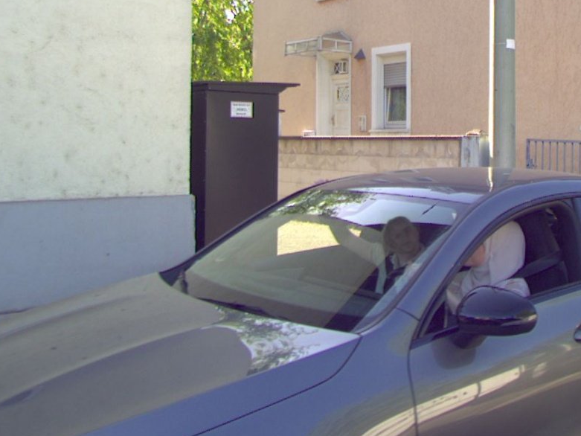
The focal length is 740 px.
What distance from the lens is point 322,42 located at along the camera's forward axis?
16.7 m

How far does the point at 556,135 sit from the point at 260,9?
1061 cm

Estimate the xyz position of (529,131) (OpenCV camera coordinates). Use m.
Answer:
(4.37, -1.51, 13.04)

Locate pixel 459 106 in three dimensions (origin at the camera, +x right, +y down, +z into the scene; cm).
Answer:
(339, -214, 1443)

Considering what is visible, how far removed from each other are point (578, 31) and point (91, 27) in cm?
864

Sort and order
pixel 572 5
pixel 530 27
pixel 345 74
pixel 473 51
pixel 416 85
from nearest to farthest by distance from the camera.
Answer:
pixel 572 5, pixel 530 27, pixel 473 51, pixel 416 85, pixel 345 74

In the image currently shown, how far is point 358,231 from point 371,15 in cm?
1334

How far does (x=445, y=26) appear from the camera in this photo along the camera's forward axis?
1461 cm

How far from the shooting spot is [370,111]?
16787 millimetres

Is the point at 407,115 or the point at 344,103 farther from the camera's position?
the point at 344,103

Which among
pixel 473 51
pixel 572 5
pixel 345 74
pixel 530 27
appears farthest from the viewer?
pixel 345 74

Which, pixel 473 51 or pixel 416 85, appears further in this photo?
pixel 416 85

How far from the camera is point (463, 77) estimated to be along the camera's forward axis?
1427 centimetres

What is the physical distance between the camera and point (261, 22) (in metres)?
20.6

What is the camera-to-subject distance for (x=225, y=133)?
24.9ft

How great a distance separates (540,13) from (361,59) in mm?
5171

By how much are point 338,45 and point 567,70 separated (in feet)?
21.3

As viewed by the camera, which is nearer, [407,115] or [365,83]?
[407,115]

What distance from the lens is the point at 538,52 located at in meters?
12.7

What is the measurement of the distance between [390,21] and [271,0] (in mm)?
5134

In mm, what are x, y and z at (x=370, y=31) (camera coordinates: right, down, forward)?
(1858, -4114, 16618)

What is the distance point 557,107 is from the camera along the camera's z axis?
1251cm

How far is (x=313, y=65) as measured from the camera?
18621 mm
